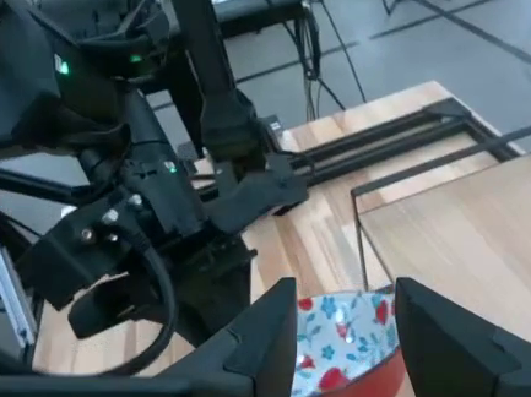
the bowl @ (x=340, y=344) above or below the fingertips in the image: Below
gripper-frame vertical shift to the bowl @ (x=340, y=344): Down by 11.4 centimetres
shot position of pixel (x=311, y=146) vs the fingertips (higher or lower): Higher
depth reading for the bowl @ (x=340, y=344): 26.6 centimetres
